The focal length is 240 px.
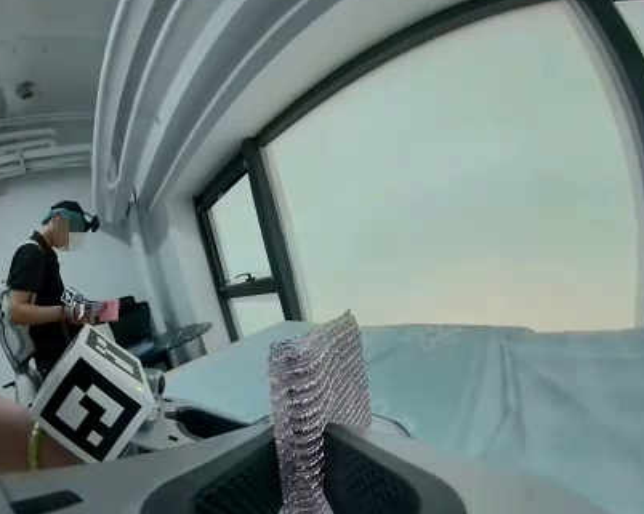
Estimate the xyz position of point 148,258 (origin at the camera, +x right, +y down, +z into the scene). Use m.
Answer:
(-1.889, -0.049, 2.298)

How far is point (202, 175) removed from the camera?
5.607 ft

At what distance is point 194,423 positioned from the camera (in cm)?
18.1

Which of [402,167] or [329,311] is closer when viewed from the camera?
[402,167]

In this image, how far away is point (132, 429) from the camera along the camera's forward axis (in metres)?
0.10

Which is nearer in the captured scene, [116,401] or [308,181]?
[116,401]

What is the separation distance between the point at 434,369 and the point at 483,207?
0.64 m

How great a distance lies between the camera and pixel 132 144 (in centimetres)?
128.9

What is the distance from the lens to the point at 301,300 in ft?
4.77

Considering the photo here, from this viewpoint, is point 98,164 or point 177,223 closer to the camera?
point 98,164

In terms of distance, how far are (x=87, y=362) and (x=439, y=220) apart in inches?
39.35

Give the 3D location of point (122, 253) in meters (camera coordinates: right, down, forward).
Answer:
(-2.258, -0.129, 2.284)

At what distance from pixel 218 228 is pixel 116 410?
6.764 feet

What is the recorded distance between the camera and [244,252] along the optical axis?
5.872ft

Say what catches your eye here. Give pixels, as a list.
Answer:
- silvery mesh scrubber [316,388]

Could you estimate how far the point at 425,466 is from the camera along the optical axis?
5.2cm

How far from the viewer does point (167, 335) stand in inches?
62.11

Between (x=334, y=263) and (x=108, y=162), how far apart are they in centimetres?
171.8
